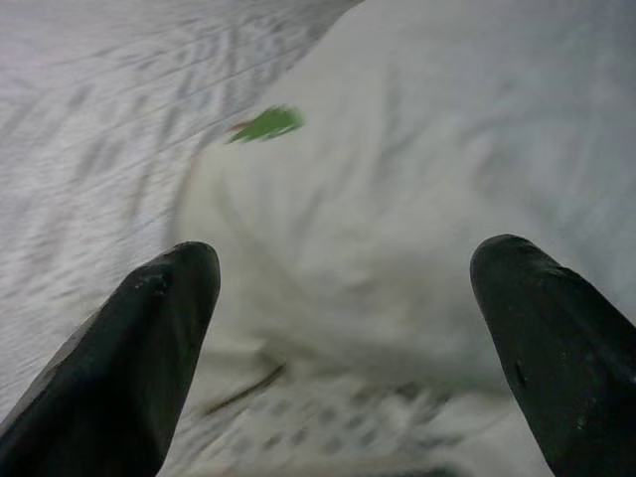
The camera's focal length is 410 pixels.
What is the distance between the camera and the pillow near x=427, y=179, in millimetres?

about 189 millimetres

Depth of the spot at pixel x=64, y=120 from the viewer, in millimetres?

about 534 millimetres

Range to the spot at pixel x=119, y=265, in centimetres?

about 34.6 centimetres

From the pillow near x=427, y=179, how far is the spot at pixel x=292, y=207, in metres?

about 0.071 metres

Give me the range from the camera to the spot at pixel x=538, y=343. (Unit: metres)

about 0.073 metres

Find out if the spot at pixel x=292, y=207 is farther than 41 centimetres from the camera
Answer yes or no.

no

